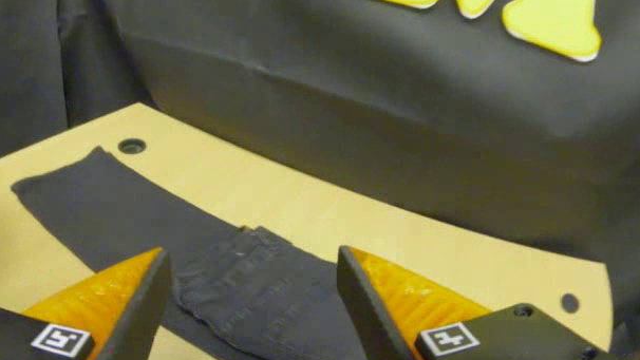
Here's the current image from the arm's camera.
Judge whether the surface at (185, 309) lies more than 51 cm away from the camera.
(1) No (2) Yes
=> 1
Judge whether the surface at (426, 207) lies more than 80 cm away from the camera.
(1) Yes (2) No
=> 2
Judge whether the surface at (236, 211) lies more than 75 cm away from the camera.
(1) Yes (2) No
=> 2
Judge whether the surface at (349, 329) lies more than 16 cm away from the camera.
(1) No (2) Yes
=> 2
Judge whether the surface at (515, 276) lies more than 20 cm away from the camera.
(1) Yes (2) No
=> 1
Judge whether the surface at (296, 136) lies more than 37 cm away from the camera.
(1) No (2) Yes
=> 2
